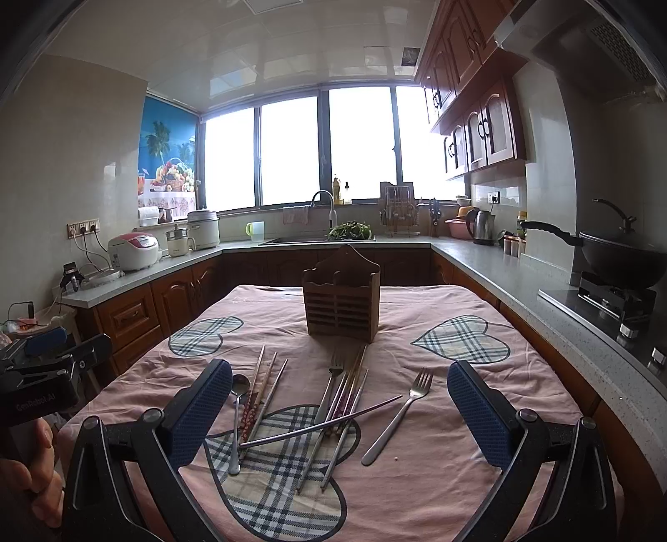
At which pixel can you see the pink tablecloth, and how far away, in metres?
(417,500), 0.175 metres

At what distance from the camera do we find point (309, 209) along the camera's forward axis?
2.071m

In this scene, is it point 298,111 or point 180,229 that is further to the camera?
point 298,111

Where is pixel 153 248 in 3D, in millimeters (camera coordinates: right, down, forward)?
(-1077, -217, 1194)

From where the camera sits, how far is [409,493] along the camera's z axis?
0.609 feet

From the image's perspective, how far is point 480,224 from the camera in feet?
4.733

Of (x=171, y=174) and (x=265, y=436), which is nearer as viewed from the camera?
(x=265, y=436)

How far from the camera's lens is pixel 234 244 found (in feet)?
6.217

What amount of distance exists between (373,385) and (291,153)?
2342 millimetres

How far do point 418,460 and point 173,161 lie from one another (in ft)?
8.739

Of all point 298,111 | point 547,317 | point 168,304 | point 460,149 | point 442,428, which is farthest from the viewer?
point 298,111

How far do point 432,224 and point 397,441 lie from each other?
1802 millimetres

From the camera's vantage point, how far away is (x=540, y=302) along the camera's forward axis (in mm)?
491

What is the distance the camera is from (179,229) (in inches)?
59.36

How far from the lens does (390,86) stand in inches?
71.82

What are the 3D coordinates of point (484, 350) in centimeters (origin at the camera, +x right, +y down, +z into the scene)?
(27.0, 11.9, 41.2)

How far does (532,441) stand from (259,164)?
2.625 metres

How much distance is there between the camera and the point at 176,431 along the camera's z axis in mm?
59
